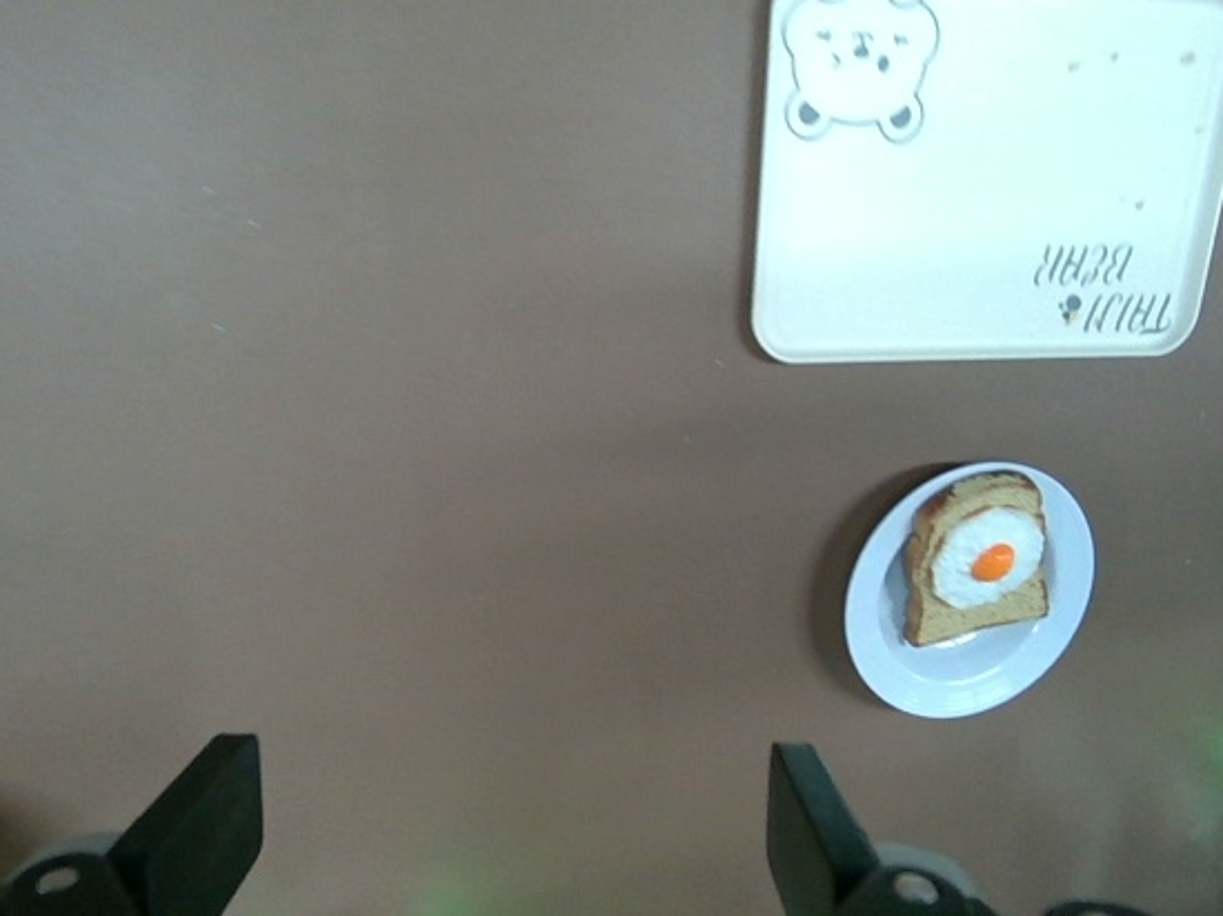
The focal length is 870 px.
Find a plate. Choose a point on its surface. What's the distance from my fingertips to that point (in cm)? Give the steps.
Where the fingertips would meet: pixel (517, 789), depth: about 16.4 cm
Plate: pixel (961, 676), depth: about 71.5 cm
Forward = object depth - fingertip depth = 71.5 - 16.4 = 55.1 cm
Right of the fingertips: about 33.6 cm
Down from the fingertips: about 11.6 cm
Total distance = sqrt(forward^2 + right^2 + down^2) = sqrt(55.1^2 + 33.6^2 + 11.6^2) = 65.6 cm
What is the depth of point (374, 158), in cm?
55.0
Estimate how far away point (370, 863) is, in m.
0.683
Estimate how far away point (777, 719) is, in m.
0.719
